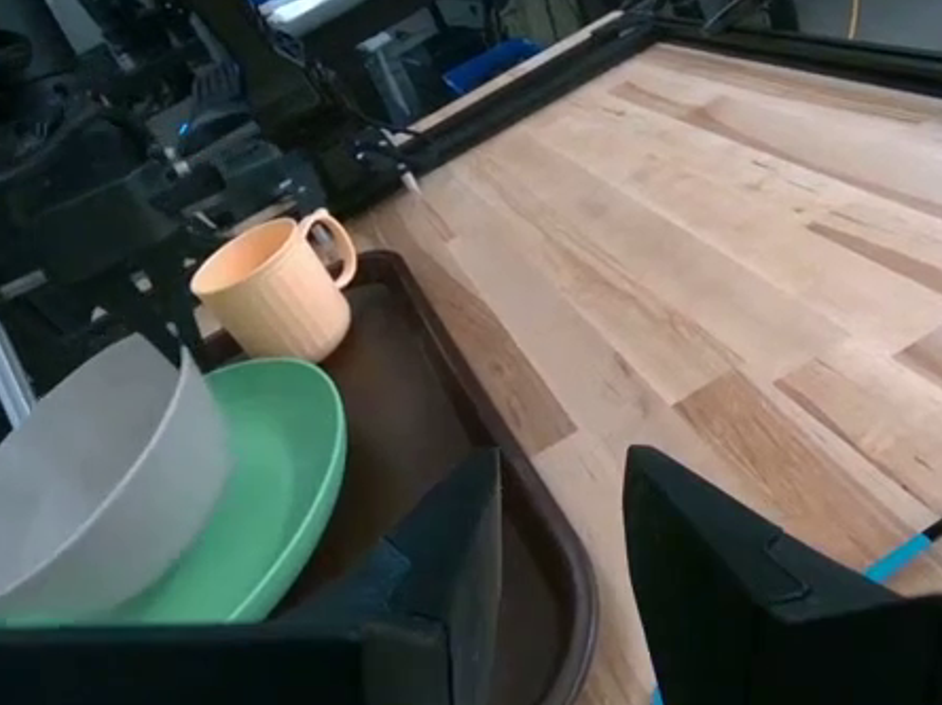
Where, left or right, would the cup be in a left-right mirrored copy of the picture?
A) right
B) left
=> A
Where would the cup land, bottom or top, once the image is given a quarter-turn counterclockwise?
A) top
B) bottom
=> B
